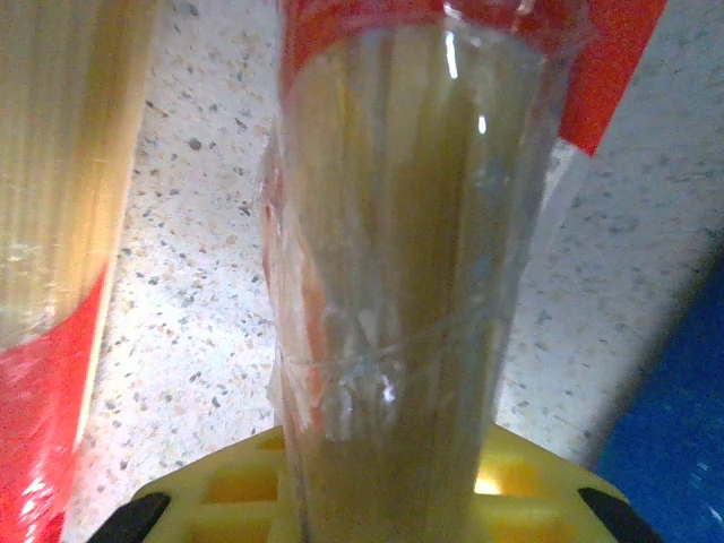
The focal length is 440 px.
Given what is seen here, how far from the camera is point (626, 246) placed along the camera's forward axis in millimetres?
136

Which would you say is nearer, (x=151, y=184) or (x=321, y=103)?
(x=321, y=103)

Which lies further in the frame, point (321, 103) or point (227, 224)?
point (227, 224)

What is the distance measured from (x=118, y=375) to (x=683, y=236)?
19.1 centimetres

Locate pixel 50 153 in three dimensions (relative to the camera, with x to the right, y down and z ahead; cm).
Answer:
(-7.9, -3.1, 11.0)

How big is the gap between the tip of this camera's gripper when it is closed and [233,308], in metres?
0.073

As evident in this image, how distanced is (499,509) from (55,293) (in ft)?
0.407

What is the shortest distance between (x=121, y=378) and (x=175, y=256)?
50 mm

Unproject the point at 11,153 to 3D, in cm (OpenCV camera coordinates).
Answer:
(-8.7, -3.1, 10.9)

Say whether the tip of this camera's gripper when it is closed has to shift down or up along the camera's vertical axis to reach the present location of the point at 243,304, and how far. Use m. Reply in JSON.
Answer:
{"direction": "up", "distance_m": 0.025}

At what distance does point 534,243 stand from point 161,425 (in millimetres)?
142

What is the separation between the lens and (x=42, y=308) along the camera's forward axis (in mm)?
121

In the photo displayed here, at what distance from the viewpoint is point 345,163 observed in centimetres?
6.6

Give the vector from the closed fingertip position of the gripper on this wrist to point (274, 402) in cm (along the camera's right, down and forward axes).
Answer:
(-3.1, 0.7, 5.4)

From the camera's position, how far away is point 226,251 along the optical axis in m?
0.141

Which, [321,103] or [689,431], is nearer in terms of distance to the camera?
[321,103]

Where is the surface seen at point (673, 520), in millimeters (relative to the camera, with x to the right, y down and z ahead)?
(87, 69, 124)

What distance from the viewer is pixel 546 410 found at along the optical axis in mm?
150

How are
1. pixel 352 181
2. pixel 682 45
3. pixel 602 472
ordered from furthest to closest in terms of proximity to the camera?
pixel 602 472
pixel 682 45
pixel 352 181

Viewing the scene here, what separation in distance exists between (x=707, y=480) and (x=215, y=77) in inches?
7.04

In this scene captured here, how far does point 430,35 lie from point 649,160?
0.326 ft

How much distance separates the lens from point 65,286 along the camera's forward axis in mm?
123

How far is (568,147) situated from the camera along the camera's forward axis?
0.426 feet

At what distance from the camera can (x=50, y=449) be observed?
0.142m

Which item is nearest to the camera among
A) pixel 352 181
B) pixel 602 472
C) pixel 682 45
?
pixel 352 181

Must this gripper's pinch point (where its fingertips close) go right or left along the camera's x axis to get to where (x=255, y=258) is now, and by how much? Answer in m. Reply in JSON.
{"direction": "left", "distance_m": 0.036}

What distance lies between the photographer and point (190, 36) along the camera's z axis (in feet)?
0.413
